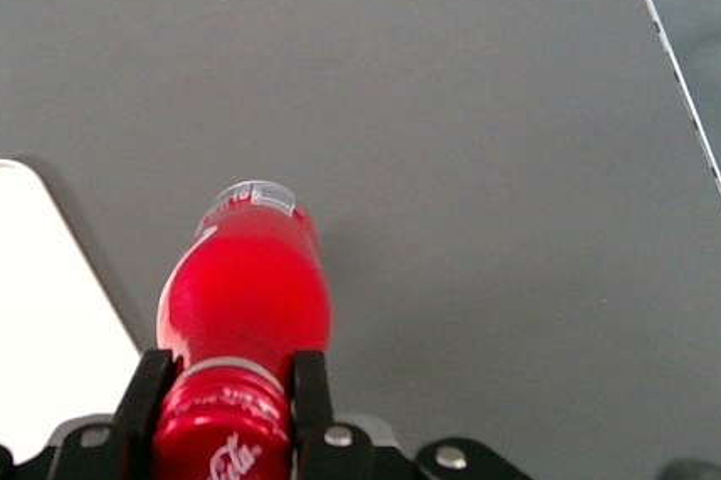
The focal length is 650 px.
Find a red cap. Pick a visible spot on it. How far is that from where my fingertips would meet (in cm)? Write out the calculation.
Where the fingertips would meet: at (224, 386), depth ≈ 15.5 cm
Red cap: at (221, 443), depth ≈ 11.5 cm
Forward = object depth - fingertip depth = 11.5 - 15.5 = -4.0 cm
Right of the fingertips ≈ 0.2 cm
Down from the fingertips ≈ -0.3 cm
Distance = √(forward² + right² + down²) = √((-4.0)² + 0.2² + (-0.3)²) = 4.0 cm
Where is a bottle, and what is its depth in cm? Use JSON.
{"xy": [244, 301], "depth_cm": 16.2}
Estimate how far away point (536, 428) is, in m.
0.526
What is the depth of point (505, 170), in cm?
49.7
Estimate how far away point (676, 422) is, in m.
0.518
